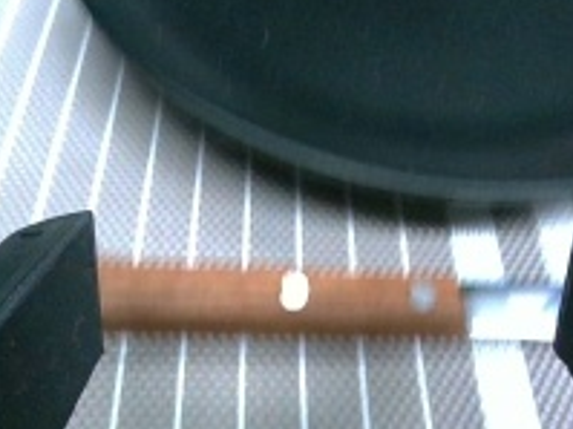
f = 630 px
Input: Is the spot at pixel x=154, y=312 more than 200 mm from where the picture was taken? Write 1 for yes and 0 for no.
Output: 0
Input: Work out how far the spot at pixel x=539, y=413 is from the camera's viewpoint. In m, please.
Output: It's about 0.129 m away.
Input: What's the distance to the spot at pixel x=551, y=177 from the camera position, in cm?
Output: Depth: 14.0 cm.
